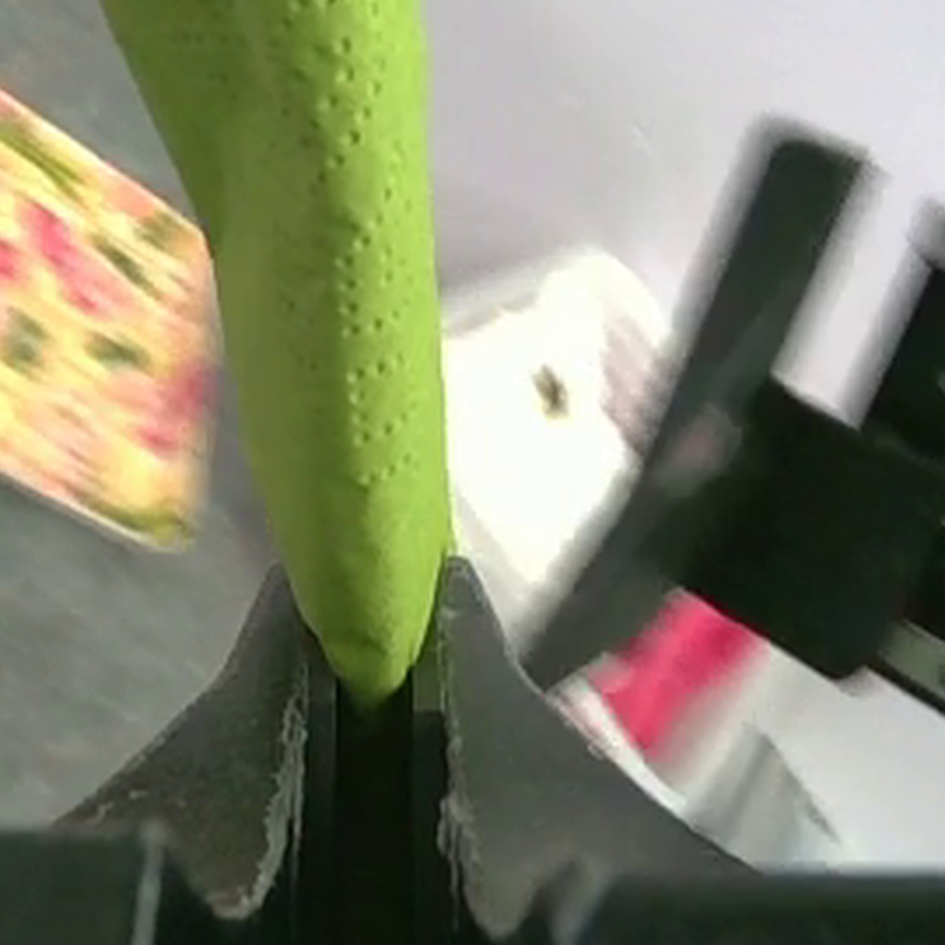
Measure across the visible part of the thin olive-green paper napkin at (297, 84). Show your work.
Actual size ≈ 2.0 cm
Edges: (162, 133), (422, 39)
Size in the image = √((422 − 162)² + (133 − 39)²) = 276 px
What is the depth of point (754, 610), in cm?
28.4
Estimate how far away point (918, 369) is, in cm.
27.1
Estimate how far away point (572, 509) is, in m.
0.769
